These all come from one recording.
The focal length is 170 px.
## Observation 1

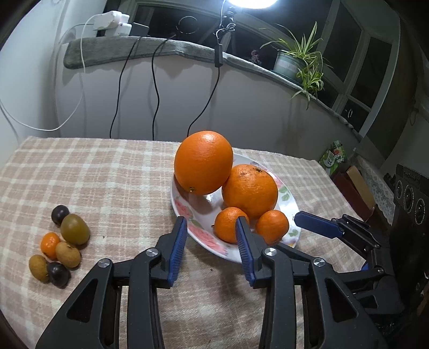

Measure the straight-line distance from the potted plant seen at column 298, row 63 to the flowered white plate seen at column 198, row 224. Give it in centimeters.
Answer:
Around 62.6 cm, point to point.
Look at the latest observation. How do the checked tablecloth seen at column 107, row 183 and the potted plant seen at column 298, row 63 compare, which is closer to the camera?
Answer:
The checked tablecloth.
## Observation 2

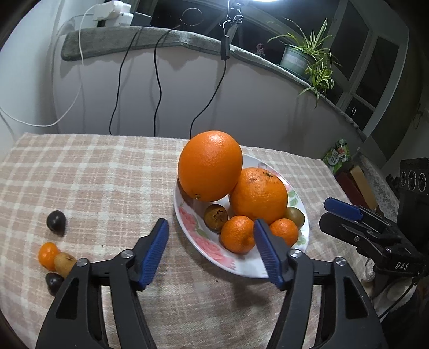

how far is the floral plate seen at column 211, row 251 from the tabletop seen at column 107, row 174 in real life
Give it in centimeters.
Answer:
Looks like 16.0 cm.
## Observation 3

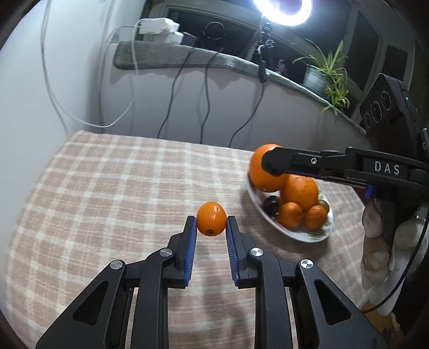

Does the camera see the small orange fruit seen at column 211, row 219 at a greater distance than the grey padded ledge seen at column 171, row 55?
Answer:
No.
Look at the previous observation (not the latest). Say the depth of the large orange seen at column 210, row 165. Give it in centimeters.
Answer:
Somewhere near 14.3 cm.
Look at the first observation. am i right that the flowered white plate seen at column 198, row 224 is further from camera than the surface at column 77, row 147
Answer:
No.
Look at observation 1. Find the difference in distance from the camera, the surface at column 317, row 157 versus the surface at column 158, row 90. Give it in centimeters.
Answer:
That's about 40.0 cm.
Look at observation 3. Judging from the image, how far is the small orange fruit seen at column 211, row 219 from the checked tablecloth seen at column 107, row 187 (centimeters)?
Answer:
About 16.9 cm.
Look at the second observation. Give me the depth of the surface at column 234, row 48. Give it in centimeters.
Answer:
Maybe 31.2 cm.
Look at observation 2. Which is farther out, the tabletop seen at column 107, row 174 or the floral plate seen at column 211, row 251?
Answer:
The tabletop, it's more distant.
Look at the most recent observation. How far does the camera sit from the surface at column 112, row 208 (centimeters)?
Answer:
It's about 17.9 cm away.
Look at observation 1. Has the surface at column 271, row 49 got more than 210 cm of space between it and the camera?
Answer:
No.
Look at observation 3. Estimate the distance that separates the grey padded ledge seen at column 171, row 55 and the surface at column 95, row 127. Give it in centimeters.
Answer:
30.3 cm
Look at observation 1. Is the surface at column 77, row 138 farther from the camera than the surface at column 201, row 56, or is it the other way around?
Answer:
The surface at column 201, row 56 lies farther out.
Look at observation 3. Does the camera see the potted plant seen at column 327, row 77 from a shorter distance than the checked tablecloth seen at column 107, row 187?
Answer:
No.
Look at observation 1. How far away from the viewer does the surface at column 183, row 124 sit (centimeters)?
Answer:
Maybe 47.4 cm.
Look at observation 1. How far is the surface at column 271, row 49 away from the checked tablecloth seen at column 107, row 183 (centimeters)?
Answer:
Best guess: 135.9 cm.
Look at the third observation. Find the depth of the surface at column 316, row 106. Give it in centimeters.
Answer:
Its depth is about 49.2 cm.
